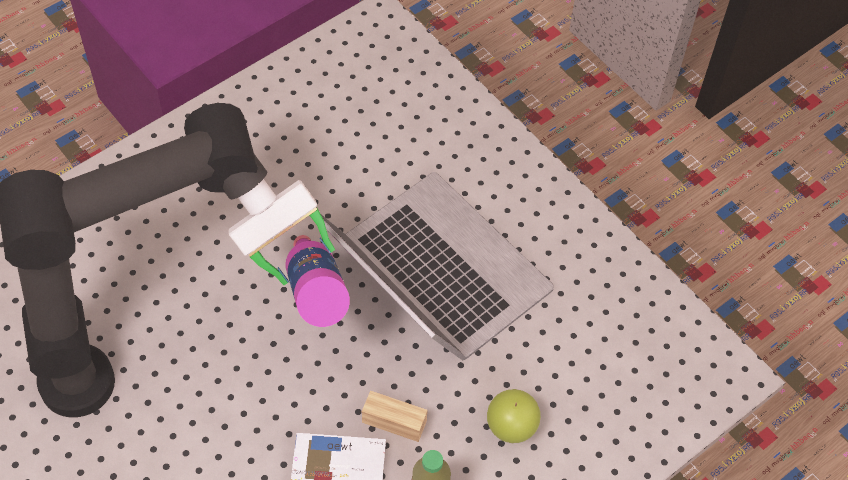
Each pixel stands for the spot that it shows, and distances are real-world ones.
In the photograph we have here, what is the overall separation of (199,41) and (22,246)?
1.413 m

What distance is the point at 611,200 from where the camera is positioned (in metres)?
3.414

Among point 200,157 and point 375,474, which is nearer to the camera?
point 200,157

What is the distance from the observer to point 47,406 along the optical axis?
7.071ft

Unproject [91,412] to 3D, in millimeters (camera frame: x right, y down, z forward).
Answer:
(-527, 274, 2154)

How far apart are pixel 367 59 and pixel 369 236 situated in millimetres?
398

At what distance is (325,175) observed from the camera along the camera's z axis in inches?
94.91

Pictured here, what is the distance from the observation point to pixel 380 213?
2358 millimetres

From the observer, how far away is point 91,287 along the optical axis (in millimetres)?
2280

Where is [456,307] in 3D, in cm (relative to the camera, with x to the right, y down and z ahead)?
(5.4, 11.3, 226.5)

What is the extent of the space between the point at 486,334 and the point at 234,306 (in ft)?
1.387

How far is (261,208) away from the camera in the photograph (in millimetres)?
2014

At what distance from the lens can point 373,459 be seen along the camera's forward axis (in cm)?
211.4

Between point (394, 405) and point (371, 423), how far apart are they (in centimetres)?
5.2

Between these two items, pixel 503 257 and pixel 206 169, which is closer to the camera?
pixel 206 169

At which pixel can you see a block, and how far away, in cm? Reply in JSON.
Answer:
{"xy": [394, 416], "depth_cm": 212.4}

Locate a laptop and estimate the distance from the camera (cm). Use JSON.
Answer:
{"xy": [445, 265], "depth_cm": 230.6}

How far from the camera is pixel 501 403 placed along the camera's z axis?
6.920 feet

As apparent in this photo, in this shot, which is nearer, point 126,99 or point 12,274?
point 12,274
